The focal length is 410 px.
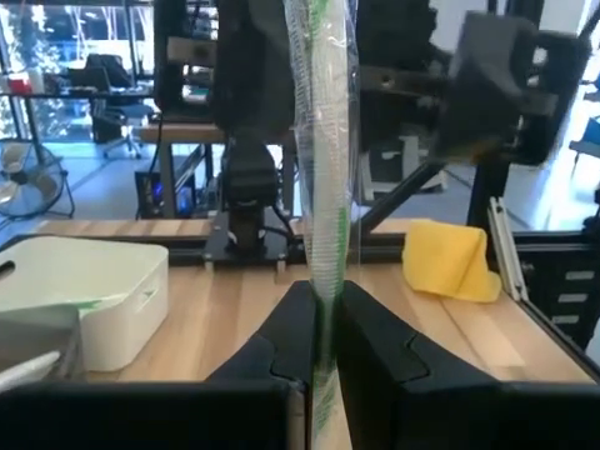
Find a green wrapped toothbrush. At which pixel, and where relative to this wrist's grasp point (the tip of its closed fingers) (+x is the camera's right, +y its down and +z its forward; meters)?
[325, 164], offset (-0.002, -0.034, -0.019)

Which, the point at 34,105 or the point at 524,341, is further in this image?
the point at 34,105

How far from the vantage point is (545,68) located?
177 mm

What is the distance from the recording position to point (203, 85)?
0.18m

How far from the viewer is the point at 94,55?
12.206 feet

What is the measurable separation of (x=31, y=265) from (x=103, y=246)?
3.61 inches

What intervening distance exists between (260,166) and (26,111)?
4201 millimetres

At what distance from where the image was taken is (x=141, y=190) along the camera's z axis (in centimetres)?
237.9

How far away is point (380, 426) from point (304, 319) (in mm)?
24

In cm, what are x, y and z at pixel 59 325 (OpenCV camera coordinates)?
(-21.7, 9.1, 35.7)

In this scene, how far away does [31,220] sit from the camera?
9.142 ft

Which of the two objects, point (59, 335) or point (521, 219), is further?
point (521, 219)

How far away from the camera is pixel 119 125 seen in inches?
157.01

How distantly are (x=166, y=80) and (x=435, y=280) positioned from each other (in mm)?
458

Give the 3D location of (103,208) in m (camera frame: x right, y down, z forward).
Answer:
(-1.440, -0.123, 2.917)

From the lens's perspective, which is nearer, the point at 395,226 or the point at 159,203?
the point at 395,226

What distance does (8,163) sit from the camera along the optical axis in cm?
279.3

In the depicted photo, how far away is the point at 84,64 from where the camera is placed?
369.8 cm
